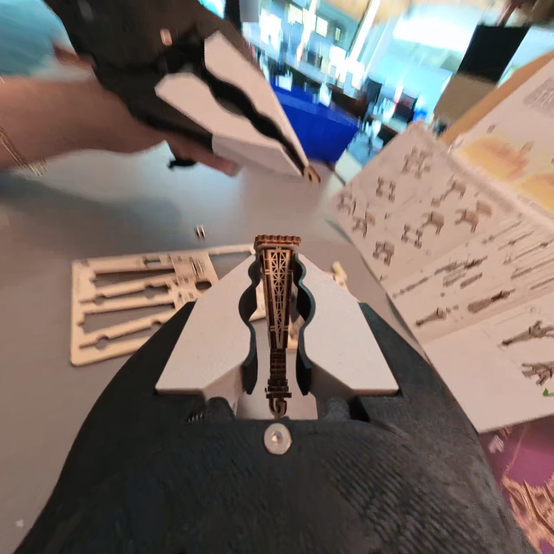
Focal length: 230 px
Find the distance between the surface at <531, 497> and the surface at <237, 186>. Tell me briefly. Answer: Looks like 443 millimetres.
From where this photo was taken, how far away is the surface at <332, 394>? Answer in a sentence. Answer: The surface at <332, 394> sits about 67 millimetres away.
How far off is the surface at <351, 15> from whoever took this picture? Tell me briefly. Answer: Roughly 4605 millimetres from the viewpoint.
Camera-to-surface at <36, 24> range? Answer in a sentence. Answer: The depth is 2937 millimetres.
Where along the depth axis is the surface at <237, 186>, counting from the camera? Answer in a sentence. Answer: Its depth is about 374 millimetres.
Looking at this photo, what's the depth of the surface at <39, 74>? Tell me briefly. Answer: Looks like 420 millimetres.
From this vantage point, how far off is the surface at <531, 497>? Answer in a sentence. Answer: It's roughly 166 millimetres from the lens.
